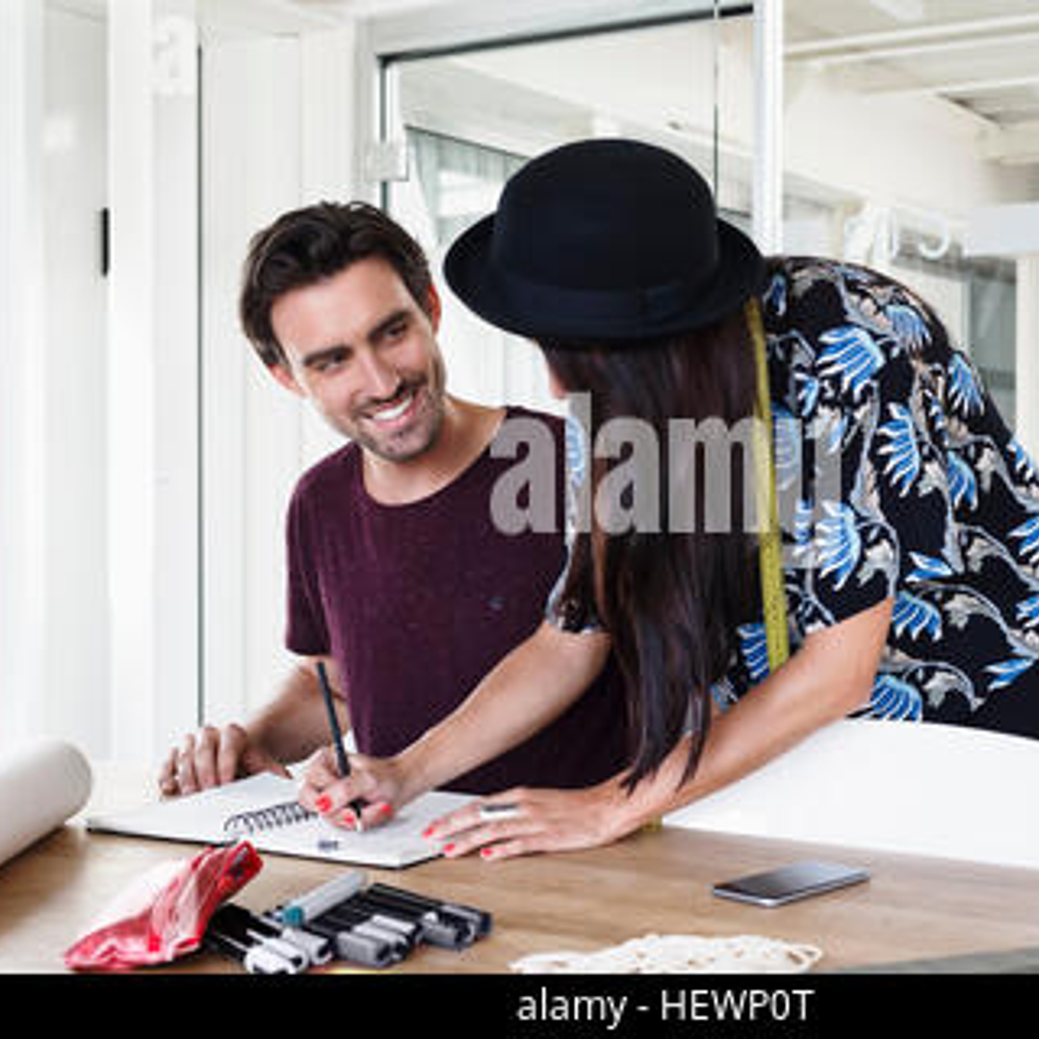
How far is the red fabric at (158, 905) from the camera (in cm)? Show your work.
Edge pixels: (72, 971), (255, 849)
Physical size across the view ≈ 14.6 cm
Size in pixels = √((255 − 72)² + (971 − 849)²) = 220 px
Focal length ≈ 1480 px
Depth = focal length × physical size ÷ size in pixels = 1480 × 14.6 ÷ 220 = 98.2 cm
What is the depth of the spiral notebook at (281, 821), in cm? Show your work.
Edge pixels: (91, 814), (439, 848)
Physical size across the view ≈ 31.5 cm
Size in pixels = √((439 − 91)² + (848 − 814)²) = 350 px
Depth = focal length × physical size ÷ size in pixels = 1480 × 31.5 ÷ 350 = 133.2 cm
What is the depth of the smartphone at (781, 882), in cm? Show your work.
Edge pixels: (727, 900), (857, 867)
Physical size across the view ≈ 10.1 cm
Size in pixels = √((857 − 727)² + (900 − 867)²) = 134 px
Depth = focal length × physical size ÷ size in pixels = 1480 × 10.1 ÷ 134 = 111.6 cm
